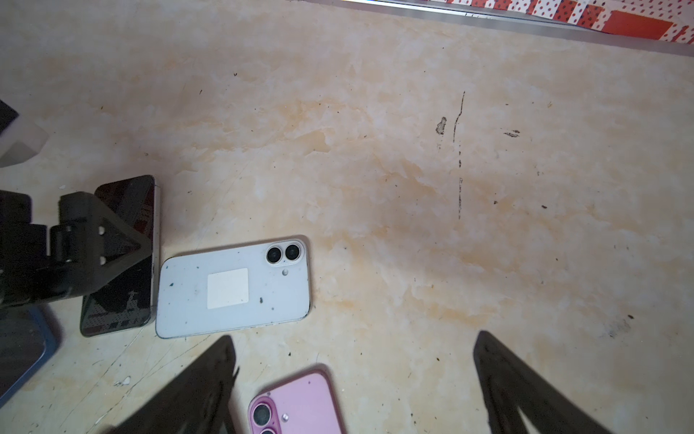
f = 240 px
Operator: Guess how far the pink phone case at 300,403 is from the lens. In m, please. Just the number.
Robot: 0.203
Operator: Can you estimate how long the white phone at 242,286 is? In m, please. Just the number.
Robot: 0.146
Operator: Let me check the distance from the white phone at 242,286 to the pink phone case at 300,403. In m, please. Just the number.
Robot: 0.106
